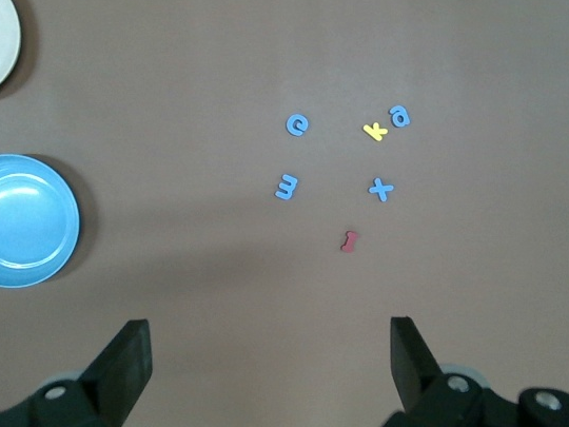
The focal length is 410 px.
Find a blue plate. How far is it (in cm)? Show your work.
Location: (18, 210)
Opposite edges: (19, 155), (19, 287)
Size in pixels = 287 - 155 = 132 px
Real size ~ 19.7 cm
Depth = focal length * real size / size in pixels = 410 * 19.7 / 132 = 61.2 cm
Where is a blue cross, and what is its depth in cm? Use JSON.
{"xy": [378, 189], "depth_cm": 63.2}
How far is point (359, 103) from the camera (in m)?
0.626
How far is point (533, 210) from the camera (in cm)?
64.7
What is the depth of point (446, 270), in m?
0.648
